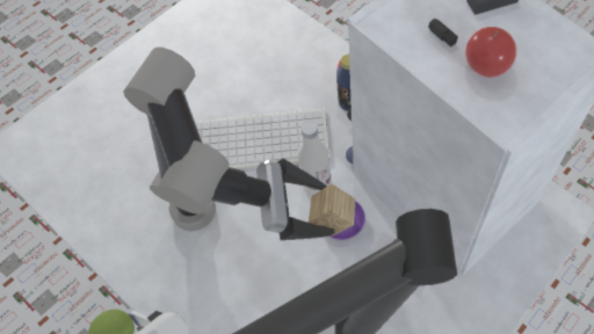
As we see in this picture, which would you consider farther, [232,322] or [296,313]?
[232,322]

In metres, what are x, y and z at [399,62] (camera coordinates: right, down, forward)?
(0.144, -0.148, 0.869)

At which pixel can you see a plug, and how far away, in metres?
(442,31), 0.865 metres

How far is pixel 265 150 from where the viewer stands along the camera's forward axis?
1.36m

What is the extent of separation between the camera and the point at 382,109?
1.01 meters

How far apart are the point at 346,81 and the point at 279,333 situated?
734 millimetres

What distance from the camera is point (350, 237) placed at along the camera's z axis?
124.3 cm

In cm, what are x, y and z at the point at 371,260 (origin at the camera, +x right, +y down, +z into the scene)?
(8.3, 10.4, 69.0)

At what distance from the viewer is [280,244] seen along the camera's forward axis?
4.172ft

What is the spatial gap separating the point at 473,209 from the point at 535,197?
290 millimetres

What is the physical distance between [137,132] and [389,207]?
585 millimetres

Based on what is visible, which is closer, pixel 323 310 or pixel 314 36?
pixel 323 310

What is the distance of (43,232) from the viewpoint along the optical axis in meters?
2.30

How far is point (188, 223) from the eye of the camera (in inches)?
50.23

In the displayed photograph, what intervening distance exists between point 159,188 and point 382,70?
359 millimetres

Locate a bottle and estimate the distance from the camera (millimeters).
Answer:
(313,155), 1174 millimeters

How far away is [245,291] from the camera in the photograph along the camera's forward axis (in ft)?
4.04

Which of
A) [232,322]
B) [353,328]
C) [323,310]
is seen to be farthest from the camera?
[232,322]

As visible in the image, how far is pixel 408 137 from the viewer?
39.12 inches
